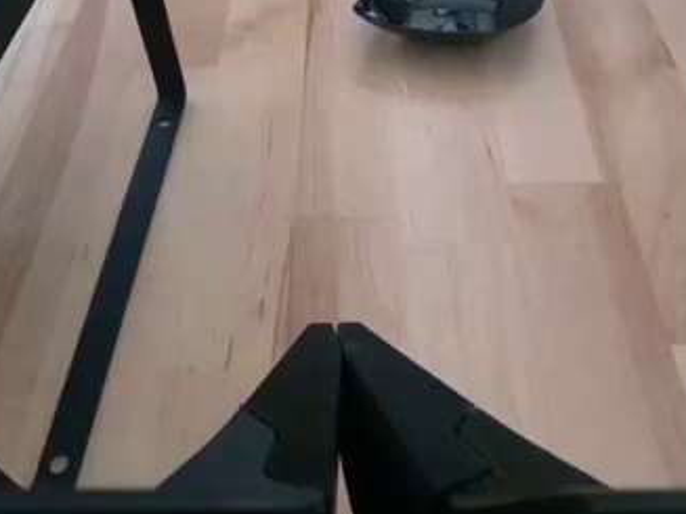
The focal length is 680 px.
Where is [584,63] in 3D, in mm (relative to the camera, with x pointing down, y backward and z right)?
(-98, -355, 121)

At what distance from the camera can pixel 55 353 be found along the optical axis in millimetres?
255

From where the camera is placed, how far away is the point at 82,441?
233 millimetres

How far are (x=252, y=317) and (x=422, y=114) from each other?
13.7 cm

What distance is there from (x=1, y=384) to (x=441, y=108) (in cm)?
23.3

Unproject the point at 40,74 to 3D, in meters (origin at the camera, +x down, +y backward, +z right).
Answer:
(-0.101, -0.359, -0.167)

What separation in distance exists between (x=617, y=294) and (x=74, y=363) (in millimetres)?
210

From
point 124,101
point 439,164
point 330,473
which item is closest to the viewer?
point 330,473

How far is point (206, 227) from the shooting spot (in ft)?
0.96

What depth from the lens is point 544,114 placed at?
1.094 feet

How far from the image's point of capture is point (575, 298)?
0.888 ft

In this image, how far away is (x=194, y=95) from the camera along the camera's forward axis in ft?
1.13

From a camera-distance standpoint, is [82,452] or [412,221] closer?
[82,452]

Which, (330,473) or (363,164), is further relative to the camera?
(363,164)

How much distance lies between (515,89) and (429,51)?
51mm

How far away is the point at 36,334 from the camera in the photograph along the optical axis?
10.26 inches

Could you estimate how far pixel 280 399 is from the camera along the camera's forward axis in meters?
0.08

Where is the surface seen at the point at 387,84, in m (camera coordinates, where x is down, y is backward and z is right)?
(-0.087, -0.347, 0.022)

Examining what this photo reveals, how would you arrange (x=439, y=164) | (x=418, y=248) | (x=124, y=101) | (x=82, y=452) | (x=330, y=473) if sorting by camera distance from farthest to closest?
1. (x=124, y=101)
2. (x=439, y=164)
3. (x=418, y=248)
4. (x=82, y=452)
5. (x=330, y=473)

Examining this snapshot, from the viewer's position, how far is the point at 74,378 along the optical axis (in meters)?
0.25

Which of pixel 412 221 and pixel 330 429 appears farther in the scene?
pixel 412 221

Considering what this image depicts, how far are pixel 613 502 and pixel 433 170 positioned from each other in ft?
0.92

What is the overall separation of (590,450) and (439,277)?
0.08 meters
